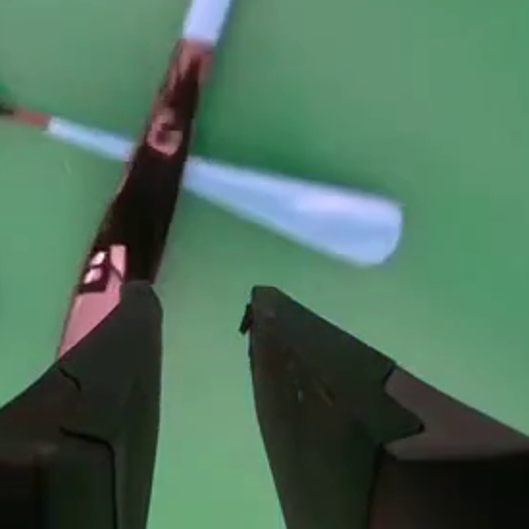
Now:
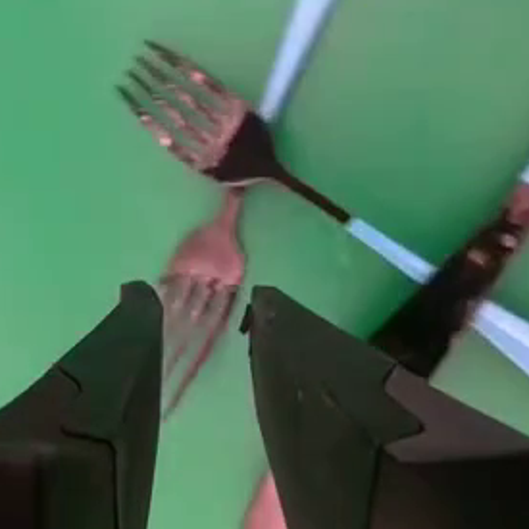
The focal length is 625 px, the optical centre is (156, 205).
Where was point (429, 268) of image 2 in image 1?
[129, 142]
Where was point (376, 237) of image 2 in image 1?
[74, 130]
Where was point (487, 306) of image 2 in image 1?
[189, 163]
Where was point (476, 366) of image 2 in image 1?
[207, 224]
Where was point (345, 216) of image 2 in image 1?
[45, 120]
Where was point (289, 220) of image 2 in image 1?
[3, 143]
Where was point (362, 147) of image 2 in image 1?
[44, 51]
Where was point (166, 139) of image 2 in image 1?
out of view
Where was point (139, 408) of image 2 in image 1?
on the gripper
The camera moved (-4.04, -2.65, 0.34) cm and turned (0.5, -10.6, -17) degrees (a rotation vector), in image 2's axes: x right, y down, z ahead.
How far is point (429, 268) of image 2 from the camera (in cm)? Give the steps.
Same point in image 1: (129, 142)
Lens distortion: small
Corrected for the turn = (129, 142) rotated by (-0.5, 10.6, 17) degrees = (263, 159)
Parallax in x = 263 - 429 = -166 px
Pixels from centre = 263 - 156 = 107 px
Depth = (focal length * move right - pixels from centre * move ahead) / parallax = (625 * (-4.04) - 107 * 0.34) / (-166) = (-2525 - 36.38) / (-166) = -2561.38 / (-166) = 15.4 cm
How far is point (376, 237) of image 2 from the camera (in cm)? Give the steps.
Same point in image 1: (74, 130)
Lens distortion: small
Corrected for the turn = (74, 130) rotated by (-0.5, 10.6, 17) degrees = (213, 132)
Parallax in x = 213 - 376 = -163 px
Pixels from centre = 213 - 156 = 57 px
Depth = (focal length * move right - pixels from centre * move ahead) / parallax = (625 * (-4.04) - 57 * 0.34) / (-163) = (-2525 - 19.38) / (-163) = -2544.38 / (-163) = 15.6 cm
